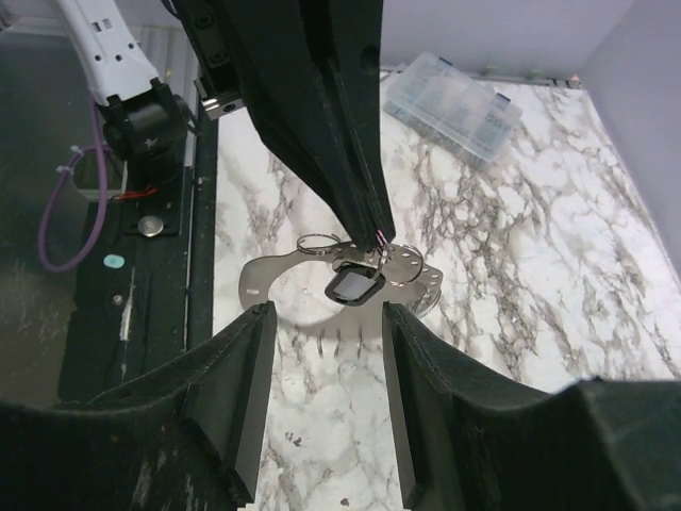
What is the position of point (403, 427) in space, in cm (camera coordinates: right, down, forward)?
(1.5, 4.3, 10.7)

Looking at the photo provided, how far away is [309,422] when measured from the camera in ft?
1.541

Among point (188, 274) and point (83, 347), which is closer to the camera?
point (83, 347)

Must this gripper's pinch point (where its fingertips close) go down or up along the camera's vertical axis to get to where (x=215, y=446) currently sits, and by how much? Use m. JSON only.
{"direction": "down", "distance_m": 0.018}

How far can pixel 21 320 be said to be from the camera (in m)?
0.459

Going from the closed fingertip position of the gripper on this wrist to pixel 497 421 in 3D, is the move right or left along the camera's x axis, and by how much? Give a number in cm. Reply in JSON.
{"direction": "right", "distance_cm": 2.1}

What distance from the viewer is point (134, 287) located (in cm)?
49.8

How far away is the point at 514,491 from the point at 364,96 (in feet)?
0.445

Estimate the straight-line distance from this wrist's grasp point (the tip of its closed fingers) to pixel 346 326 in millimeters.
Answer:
382

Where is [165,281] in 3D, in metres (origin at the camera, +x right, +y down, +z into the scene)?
(-0.219, 0.028, 0.510)

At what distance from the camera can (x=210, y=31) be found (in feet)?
0.445

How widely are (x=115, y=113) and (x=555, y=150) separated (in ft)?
2.253

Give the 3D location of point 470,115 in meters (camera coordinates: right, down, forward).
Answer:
(0.205, -0.230, 0.669)

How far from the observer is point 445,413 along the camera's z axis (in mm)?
61

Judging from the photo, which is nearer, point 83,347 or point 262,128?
point 262,128

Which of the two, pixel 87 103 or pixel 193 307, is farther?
pixel 87 103

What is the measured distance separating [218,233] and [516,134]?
0.539 meters

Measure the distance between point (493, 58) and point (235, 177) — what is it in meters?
0.569

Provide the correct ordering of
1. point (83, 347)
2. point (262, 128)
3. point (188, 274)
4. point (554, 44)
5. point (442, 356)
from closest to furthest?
point (442, 356) → point (262, 128) → point (83, 347) → point (188, 274) → point (554, 44)

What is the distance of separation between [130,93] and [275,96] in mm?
371

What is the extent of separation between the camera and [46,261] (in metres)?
0.480

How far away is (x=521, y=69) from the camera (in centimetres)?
84.3

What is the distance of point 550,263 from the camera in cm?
62.5

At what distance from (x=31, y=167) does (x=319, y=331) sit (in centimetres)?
43.3

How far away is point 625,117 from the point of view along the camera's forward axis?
0.762 meters

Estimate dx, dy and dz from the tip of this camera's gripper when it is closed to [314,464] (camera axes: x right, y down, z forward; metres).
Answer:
(-0.026, 0.205, 0.303)

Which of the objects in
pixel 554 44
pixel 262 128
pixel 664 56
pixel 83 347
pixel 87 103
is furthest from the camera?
pixel 554 44
